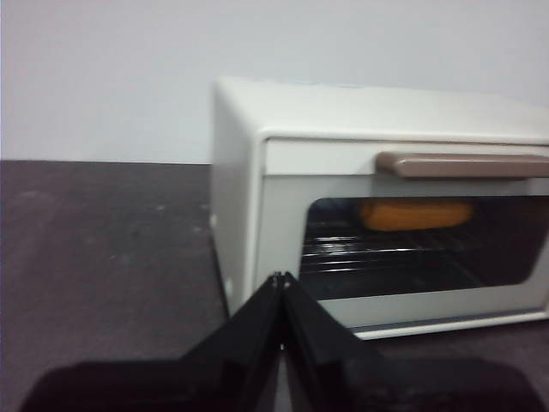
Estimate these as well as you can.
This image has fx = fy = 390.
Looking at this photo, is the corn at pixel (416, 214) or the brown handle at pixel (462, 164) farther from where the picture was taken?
the corn
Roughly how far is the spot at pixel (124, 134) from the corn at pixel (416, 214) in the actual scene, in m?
0.54 m
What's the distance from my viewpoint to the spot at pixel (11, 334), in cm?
33 cm
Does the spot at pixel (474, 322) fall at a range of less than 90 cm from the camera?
yes
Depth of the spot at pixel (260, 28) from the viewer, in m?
0.68 m
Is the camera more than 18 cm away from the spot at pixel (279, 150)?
yes
